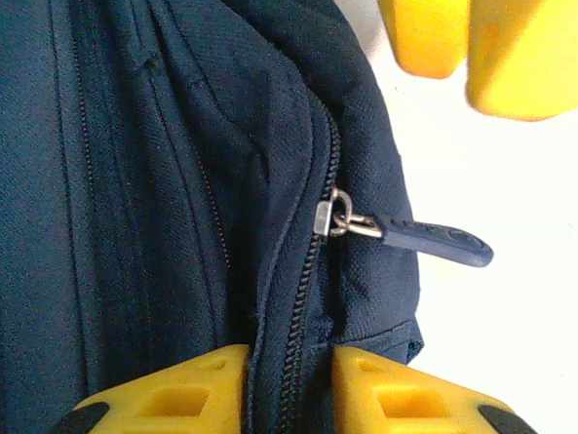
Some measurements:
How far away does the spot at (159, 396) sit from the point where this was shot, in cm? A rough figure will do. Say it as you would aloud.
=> Seven centimetres.
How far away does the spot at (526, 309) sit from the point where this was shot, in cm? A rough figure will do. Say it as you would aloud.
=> Thirteen centimetres.
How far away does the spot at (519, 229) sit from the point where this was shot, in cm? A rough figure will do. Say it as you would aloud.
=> Fourteen centimetres.
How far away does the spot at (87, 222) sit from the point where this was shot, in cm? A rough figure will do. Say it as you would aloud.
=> Ten centimetres.
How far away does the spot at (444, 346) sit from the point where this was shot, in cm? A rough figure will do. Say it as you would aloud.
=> Fourteen centimetres.
